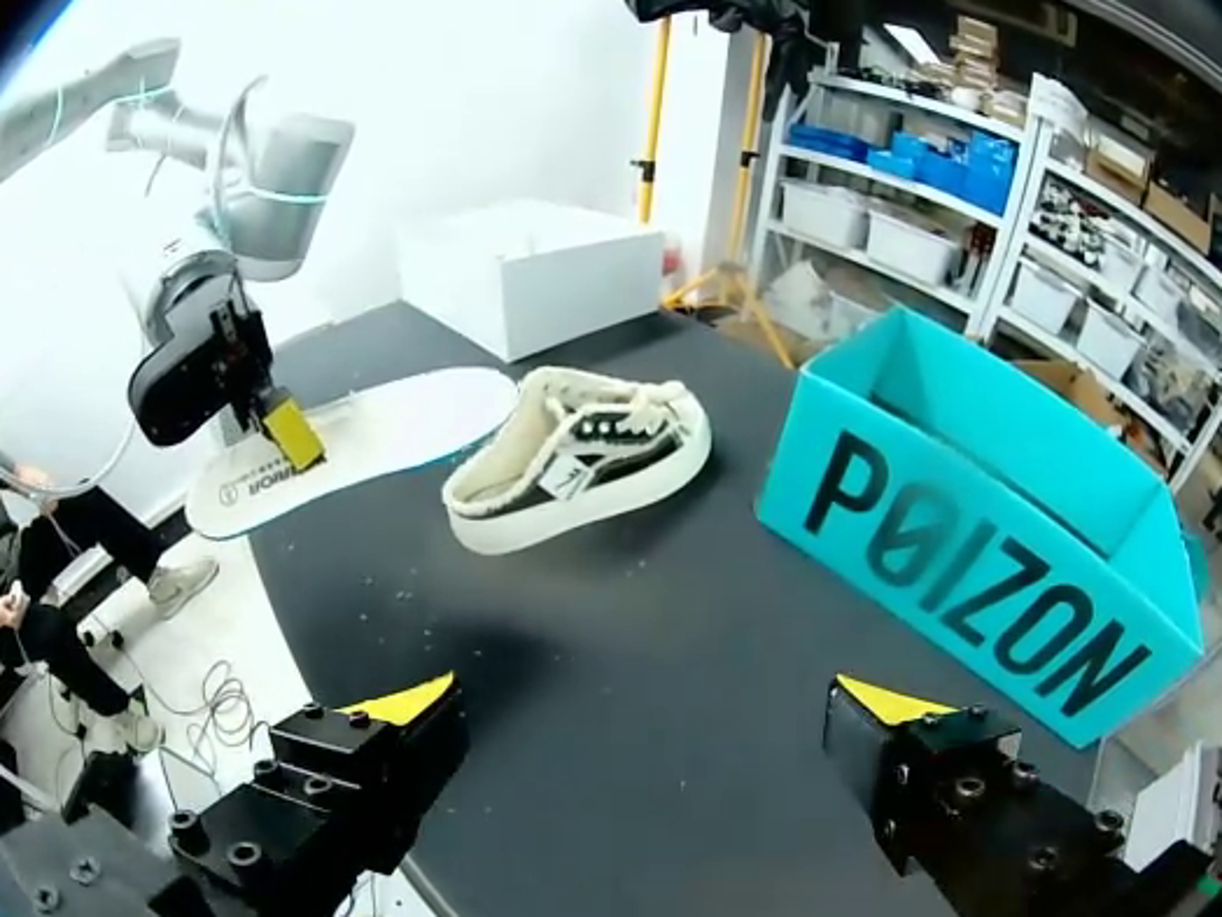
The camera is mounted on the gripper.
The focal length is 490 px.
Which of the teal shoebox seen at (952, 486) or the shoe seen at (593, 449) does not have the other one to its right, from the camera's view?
the teal shoebox

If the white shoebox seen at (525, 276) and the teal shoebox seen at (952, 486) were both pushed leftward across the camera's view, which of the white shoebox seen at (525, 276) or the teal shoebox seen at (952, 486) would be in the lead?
the white shoebox

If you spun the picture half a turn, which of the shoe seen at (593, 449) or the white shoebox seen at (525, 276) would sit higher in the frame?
the shoe

